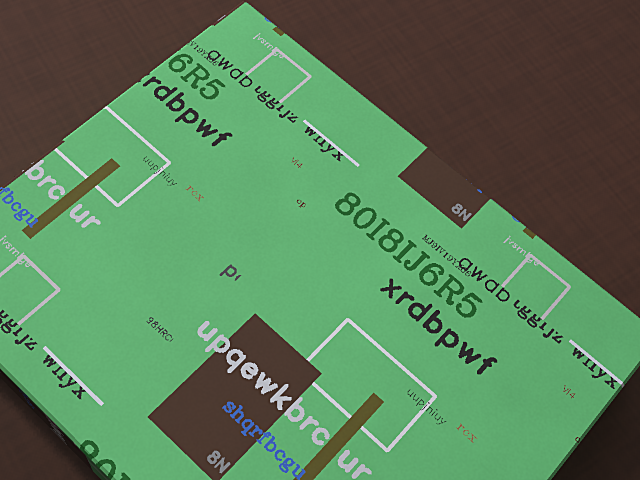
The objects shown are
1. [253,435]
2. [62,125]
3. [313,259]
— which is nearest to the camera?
[253,435]

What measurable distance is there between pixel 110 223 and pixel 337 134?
6.7 centimetres

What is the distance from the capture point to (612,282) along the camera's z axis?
27.9cm

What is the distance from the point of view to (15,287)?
236mm

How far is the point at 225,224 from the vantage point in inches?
9.82

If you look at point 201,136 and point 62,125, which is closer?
point 201,136

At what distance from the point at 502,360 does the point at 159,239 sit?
9.3 centimetres

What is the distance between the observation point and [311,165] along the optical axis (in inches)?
10.24

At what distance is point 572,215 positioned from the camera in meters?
0.288

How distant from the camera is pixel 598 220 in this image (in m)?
0.288

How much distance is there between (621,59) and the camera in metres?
0.316

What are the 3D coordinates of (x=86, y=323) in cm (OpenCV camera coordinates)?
(-5.8, 2.1, 23.3)

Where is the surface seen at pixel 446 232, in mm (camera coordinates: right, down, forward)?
(34, -2, 255)

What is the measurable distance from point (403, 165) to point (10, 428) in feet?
0.411

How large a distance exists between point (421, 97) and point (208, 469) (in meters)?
0.140

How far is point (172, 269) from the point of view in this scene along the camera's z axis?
0.242 metres

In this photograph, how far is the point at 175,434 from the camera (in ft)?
0.734

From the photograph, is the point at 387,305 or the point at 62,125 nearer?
the point at 387,305

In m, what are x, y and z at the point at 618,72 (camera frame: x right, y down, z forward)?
(0.099, -0.056, 0.314)

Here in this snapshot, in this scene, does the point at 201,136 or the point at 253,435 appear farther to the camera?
the point at 201,136

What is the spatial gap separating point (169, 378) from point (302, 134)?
79mm

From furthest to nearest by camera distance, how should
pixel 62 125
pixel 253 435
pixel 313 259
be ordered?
pixel 62 125 → pixel 313 259 → pixel 253 435
